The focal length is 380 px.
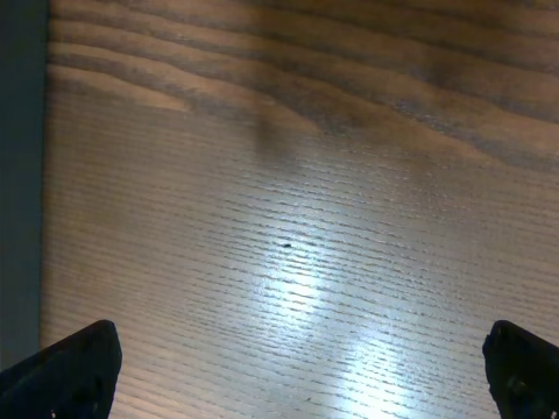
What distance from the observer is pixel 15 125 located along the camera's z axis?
174 millimetres

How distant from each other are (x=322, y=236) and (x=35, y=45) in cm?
15.7

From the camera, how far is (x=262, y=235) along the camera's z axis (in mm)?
183

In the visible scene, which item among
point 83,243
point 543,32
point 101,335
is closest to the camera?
point 101,335

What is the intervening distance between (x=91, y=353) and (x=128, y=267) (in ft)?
0.39

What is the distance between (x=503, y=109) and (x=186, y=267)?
0.16m

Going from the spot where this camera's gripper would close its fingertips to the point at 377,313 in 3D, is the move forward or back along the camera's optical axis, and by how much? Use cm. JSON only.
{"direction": "forward", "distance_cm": 8.6}

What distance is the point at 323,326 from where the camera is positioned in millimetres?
188

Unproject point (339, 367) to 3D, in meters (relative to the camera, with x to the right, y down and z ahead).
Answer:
(0.031, 0.081, 0.192)

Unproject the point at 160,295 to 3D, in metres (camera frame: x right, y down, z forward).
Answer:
(-0.062, 0.045, 0.201)

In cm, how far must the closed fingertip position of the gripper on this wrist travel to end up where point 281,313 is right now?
9.8

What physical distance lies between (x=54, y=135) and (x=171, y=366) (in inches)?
5.30

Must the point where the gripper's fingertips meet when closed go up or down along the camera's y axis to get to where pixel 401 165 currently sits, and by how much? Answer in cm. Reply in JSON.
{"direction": "up", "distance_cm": 5.3}

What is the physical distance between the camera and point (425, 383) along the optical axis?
0.18 meters

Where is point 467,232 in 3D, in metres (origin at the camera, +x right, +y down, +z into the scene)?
(0.084, 0.010, 0.165)

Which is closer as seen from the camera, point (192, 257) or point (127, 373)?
point (192, 257)

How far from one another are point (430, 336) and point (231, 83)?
0.15 m

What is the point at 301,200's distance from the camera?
17.5 centimetres

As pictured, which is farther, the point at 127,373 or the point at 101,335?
the point at 127,373

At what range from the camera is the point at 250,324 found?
0.20 metres

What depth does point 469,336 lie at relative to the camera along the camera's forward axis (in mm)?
176

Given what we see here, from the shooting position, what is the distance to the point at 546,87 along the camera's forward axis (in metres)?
0.15

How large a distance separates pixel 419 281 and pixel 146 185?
13.9 cm

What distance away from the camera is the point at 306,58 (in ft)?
0.53

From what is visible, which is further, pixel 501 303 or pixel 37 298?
pixel 37 298

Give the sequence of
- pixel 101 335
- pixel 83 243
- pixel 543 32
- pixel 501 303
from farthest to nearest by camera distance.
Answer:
pixel 83 243 → pixel 501 303 → pixel 543 32 → pixel 101 335

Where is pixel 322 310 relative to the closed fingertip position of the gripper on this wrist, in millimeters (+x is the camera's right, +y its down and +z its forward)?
(17, 16, 91)
